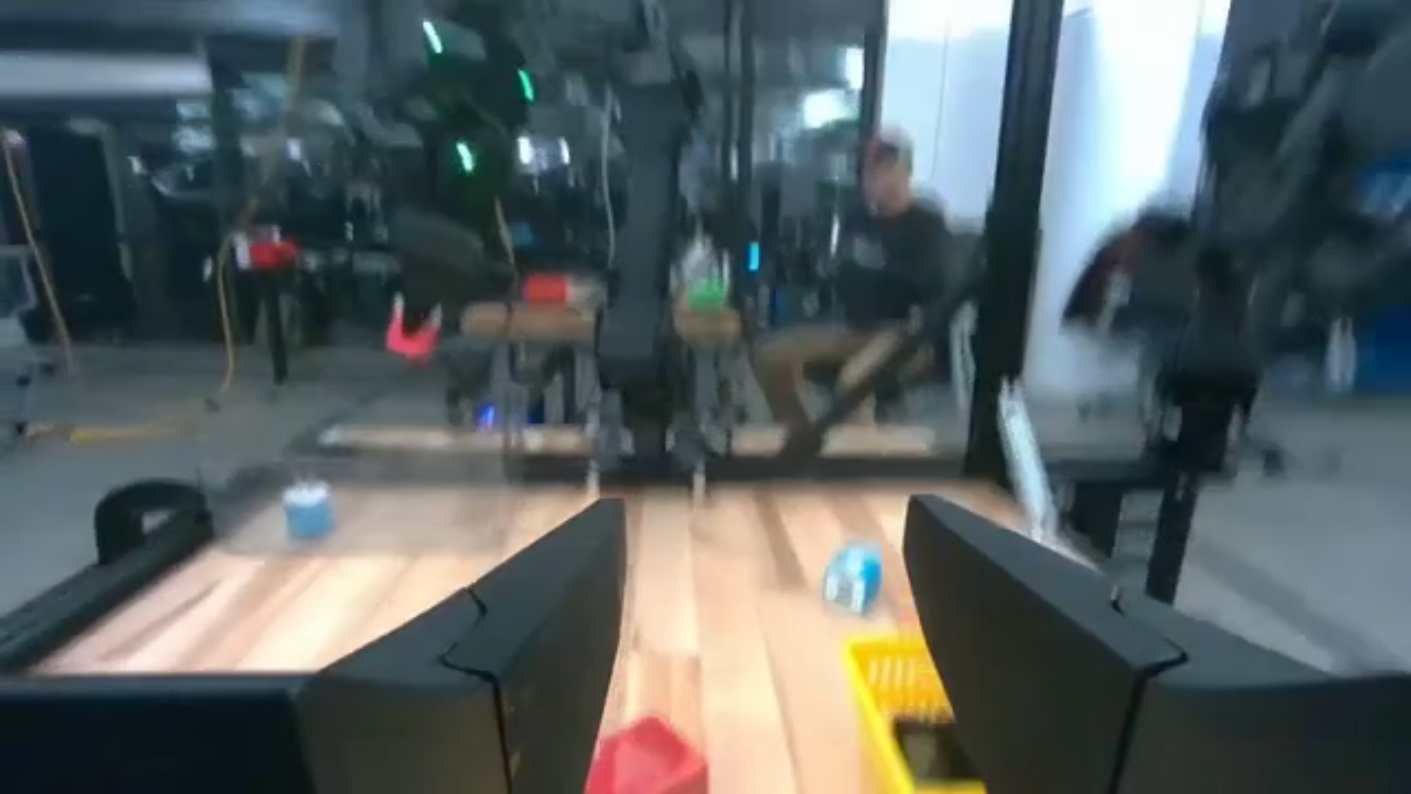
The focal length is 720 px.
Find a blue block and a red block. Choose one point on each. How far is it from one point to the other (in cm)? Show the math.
Blue block: at (854, 570), depth ~ 51.4 cm
Red block: at (649, 762), depth ~ 33.5 cm
Offset across the image ~ 14.1 cm
Depth offset = 51.4 - 33.5 = 17.9 cm
Total distance = sqrt(offset across the image**2 + depth offset**2) = sqrt(14.1**2 + 17.9**2) = 22.8 cm
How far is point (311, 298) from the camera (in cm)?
470.0
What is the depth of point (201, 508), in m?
0.609
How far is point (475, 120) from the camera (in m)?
0.466
